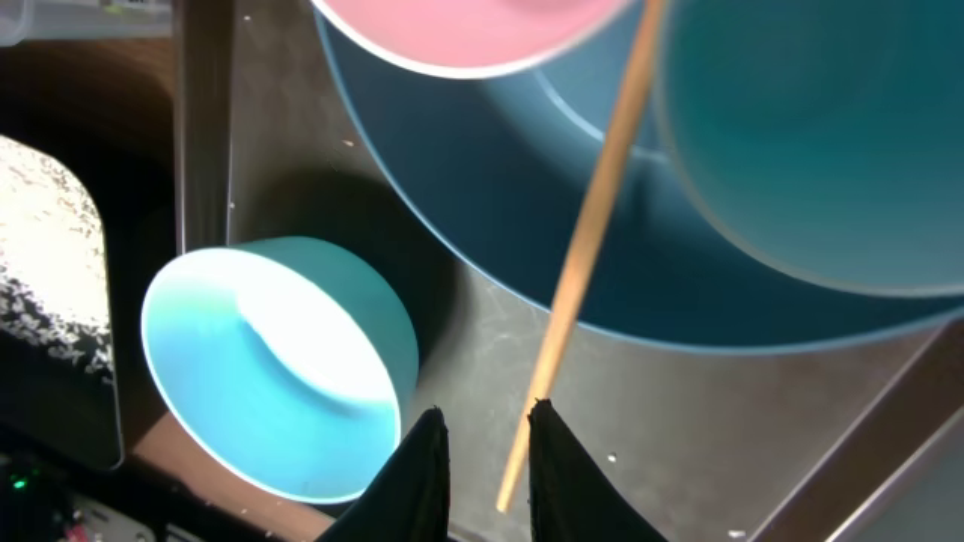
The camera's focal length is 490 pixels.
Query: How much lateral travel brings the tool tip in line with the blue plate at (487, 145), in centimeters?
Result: Right 0.3 centimeters.
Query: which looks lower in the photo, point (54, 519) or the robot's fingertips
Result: Point (54, 519).
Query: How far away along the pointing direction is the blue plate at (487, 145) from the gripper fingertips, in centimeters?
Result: 9.2 centimeters.
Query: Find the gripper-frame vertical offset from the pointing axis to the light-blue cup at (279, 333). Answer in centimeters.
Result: Down 6.0 centimeters.
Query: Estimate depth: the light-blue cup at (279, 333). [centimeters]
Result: 24.4 centimeters.
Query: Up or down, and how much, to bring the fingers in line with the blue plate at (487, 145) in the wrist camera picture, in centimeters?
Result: Up 4.1 centimeters.
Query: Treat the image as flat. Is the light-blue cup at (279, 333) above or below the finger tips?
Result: Above.
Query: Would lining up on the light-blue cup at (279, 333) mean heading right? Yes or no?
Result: No.
